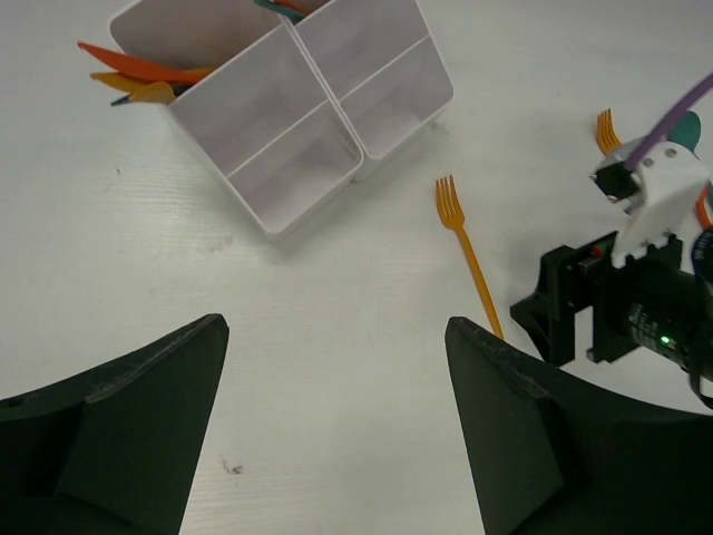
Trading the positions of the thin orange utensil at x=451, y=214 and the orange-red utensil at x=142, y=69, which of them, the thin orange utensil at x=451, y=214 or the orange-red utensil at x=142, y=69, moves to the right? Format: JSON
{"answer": "the orange-red utensil"}

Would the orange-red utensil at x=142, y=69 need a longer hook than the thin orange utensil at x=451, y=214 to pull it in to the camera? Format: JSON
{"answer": "no"}

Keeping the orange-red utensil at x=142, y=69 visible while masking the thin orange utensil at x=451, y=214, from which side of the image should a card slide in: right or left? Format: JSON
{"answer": "right"}

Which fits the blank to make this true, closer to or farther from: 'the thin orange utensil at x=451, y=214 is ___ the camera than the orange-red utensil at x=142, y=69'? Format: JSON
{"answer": "farther from"}

